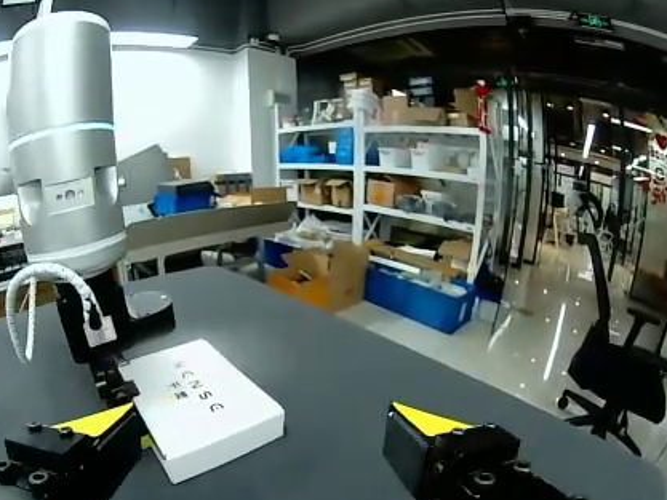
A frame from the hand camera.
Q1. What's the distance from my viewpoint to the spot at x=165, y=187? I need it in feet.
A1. 7.4 ft

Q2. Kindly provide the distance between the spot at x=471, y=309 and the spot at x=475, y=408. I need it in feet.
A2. 7.1 ft

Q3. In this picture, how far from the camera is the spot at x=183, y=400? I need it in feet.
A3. 1.0 ft

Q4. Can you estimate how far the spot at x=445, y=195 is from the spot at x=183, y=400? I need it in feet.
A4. 8.8 ft

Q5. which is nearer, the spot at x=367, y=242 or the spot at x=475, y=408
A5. The spot at x=475, y=408

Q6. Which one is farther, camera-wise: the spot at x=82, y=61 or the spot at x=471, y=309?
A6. The spot at x=471, y=309

